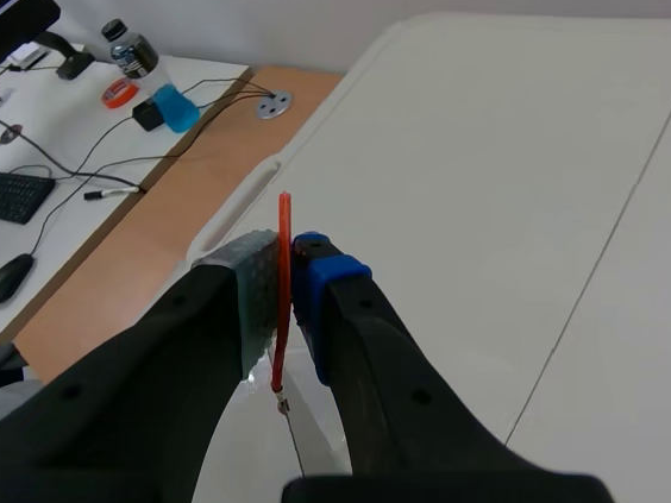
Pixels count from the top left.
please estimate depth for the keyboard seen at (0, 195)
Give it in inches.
Around 39.0 in.
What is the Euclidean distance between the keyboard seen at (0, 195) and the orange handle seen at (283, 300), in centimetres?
That's roughly 113.2 cm.
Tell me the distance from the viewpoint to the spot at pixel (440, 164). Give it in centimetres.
34.9 cm from the camera.
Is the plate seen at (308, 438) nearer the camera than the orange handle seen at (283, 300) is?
No.
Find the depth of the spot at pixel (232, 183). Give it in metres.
0.768 m, roughly.
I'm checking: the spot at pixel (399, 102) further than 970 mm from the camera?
No.
